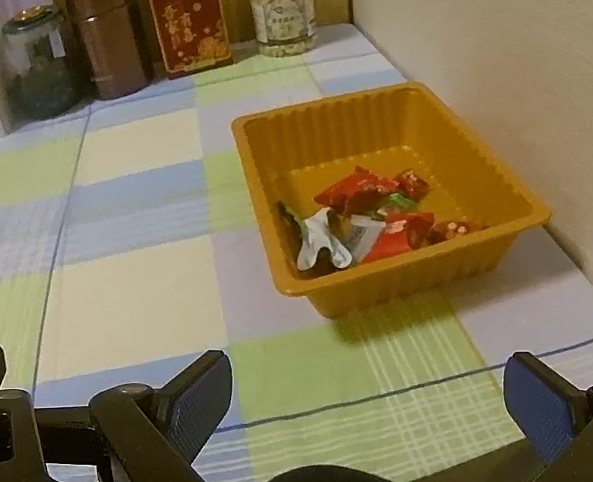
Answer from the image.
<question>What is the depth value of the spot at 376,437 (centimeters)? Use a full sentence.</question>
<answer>The spot at 376,437 appears at a camera distance of 35 cm.</answer>
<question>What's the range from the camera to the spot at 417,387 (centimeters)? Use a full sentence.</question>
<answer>From the viewpoint of this photo, the spot at 417,387 is 37 cm away.</answer>
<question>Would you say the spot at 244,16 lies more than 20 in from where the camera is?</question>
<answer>Yes.</answer>
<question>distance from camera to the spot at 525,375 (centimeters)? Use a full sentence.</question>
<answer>From the lens, the spot at 525,375 is about 11 cm away.</answer>
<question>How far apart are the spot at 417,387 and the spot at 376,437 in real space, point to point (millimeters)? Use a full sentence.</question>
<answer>The estimated distance from the spot at 376,437 to the spot at 417,387 is 49 mm.</answer>
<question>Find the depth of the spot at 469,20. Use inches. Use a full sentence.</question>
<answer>The range from the camera to the spot at 469,20 is 21 in.</answer>
